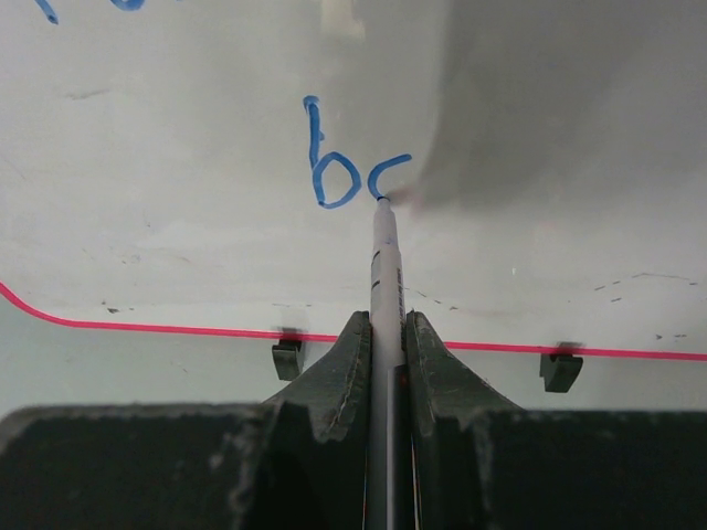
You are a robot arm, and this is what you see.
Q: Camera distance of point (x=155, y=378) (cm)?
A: Around 30cm.
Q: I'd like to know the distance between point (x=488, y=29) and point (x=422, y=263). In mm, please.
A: Around 106mm.
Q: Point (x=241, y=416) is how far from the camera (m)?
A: Around 0.03m.
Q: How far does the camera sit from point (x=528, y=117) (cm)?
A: Around 15cm.
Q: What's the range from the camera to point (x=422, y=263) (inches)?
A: Around 8in.
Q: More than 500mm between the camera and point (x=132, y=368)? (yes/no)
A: No.
